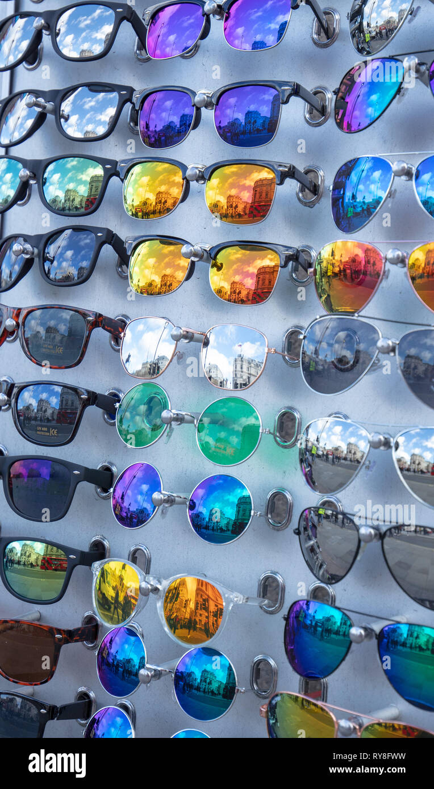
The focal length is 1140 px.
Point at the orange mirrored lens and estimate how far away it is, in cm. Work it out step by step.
Position in the image: (347, 275)
Opposite edges: (328, 311), (364, 244)
Size in pixels = sqrt((364 - 328)^2 + (311 - 244)^2) = 76 px
Real size: about 5.2 cm
Depth = focal length * real size / size in pixels = 1140 * 5.2 / 76 = 78.0 cm
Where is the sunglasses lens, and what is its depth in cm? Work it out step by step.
Position in the image: (337, 353)
Opposite edges: (308, 385), (367, 323)
Size in pixels = sqrt((367 - 308)^2 + (385 - 323)^2) = 86 px
Real size: about 5.7 cm
Depth = focal length * real size / size in pixels = 1140 * 5.7 / 86 = 75.6 cm
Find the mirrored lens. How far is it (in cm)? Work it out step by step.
Position in the image: (316, 637)
Opposite edges: (314, 600), (318, 678)
Size in pixels = sqrt((318 - 314)^2 + (678 - 600)^2) = 78 px
Real size: about 5.1 cm
Depth = focal length * real size / size in pixels = 1140 * 5.1 / 78 = 74.5 cm
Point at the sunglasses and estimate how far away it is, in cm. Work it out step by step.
Position in the image: (224, 263)
Opposite edges: (129, 264), (308, 269)
Size in pixels = sqrt((308 - 129)^2 + (269 - 264)^2) = 179 px
Real size: about 12.9 cm
Depth = focal length * real size / size in pixels = 1140 * 12.9 / 179 = 82.2 cm
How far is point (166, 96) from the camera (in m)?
0.866
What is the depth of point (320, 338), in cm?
77.4
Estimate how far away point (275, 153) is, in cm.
83.4
